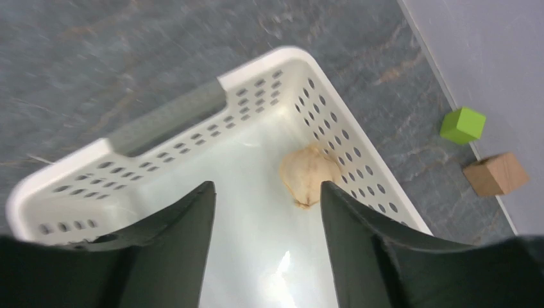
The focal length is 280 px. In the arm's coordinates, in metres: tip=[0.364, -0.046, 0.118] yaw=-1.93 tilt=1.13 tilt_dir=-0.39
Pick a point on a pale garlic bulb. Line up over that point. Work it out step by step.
Pale garlic bulb: at (308, 168)
Spot straight below the gripper: (261, 201)
Gap right in the picture ≈ 0.040 m
Gap up in the picture ≈ 0.027 m
Picture right, in the arm's axes = (cos(yaw), sin(yaw)) = (cos(-1.93), sin(-1.93)) = (-0.352, -0.936)
Picture up, in the arm's axes = (-sin(yaw), cos(yaw)) = (0.936, -0.352)
Move = gap right × picture right + gap up × picture up = 0.040 × (-0.352, -0.936) + 0.027 × (0.936, -0.352) = (0.011, -0.047) m
Target = tip + move = (0.364, -0.046) + (0.011, -0.047) = (0.375, -0.093) m
Distance to move = √(0.011² + (-0.047)²) = 0.048 m
Lined up before the move (within 0.02 m)? 0.048 ≥ 0.02, so no
